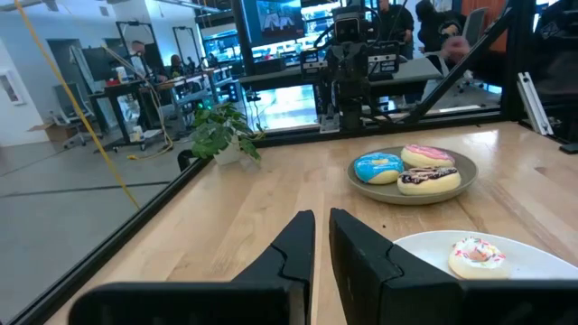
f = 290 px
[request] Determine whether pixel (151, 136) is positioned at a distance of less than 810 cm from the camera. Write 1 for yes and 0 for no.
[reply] 1
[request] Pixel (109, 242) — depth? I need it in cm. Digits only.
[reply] 42.6
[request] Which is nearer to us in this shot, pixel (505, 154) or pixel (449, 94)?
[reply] pixel (505, 154)
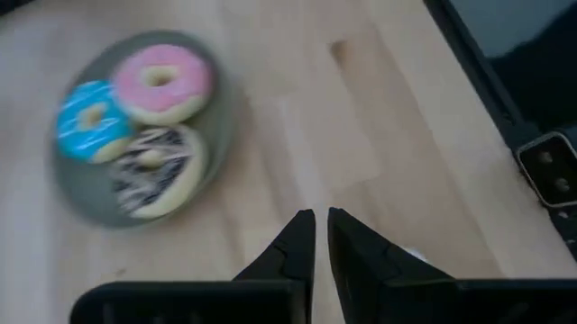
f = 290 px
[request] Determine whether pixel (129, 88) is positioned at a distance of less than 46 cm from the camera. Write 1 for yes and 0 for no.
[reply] 1
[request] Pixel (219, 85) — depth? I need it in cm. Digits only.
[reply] 27.9
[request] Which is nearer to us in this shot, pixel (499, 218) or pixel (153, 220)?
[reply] pixel (499, 218)
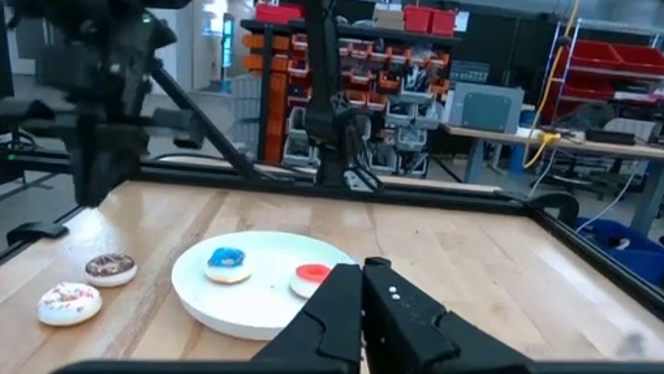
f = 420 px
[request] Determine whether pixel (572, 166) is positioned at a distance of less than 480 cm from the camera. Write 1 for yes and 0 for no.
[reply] 1
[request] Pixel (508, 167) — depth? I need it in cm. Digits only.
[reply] 358.5
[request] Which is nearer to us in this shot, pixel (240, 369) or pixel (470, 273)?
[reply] pixel (240, 369)
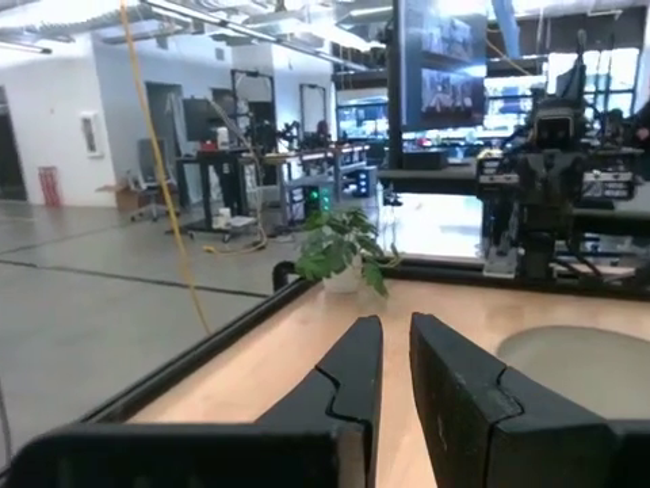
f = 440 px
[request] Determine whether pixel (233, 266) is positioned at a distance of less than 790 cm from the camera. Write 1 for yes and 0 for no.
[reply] 1
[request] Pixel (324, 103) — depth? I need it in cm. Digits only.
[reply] 484.0
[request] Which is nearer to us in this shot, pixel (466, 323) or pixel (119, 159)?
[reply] pixel (466, 323)
